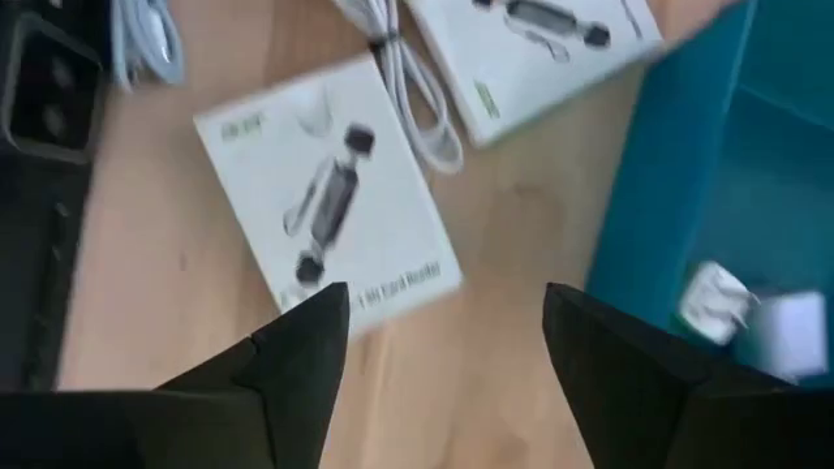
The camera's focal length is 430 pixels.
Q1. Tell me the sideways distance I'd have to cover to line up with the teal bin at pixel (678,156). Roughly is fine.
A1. right 0.11 metres

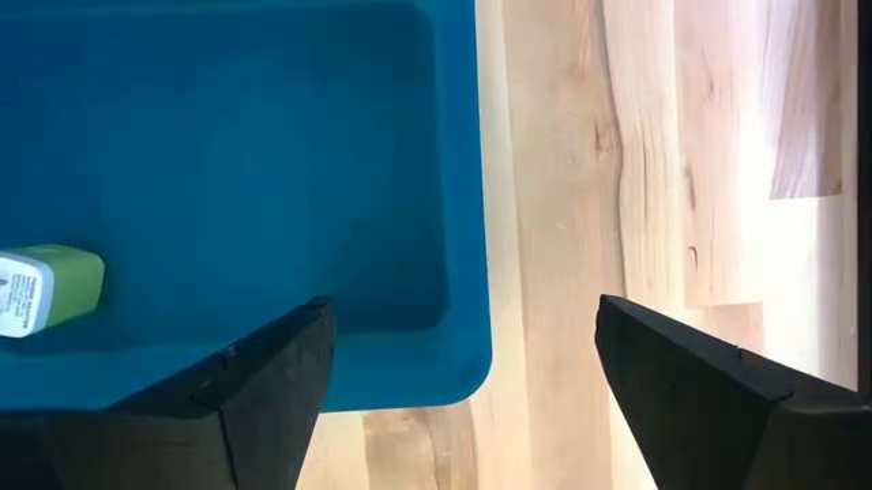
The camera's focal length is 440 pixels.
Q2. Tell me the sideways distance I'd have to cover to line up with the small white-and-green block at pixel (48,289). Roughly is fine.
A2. left 0.17 metres

